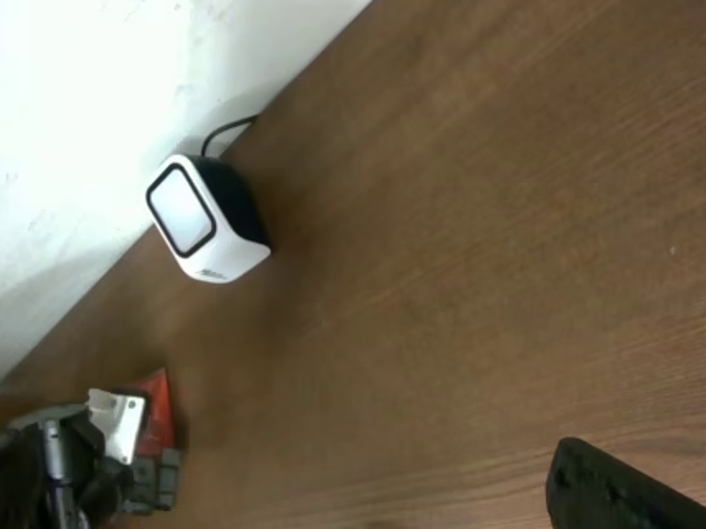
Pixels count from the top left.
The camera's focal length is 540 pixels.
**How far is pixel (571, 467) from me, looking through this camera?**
9.3cm

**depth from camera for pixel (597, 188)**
37.2cm

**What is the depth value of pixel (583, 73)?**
37.8cm

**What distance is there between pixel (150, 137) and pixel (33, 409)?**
68.4cm

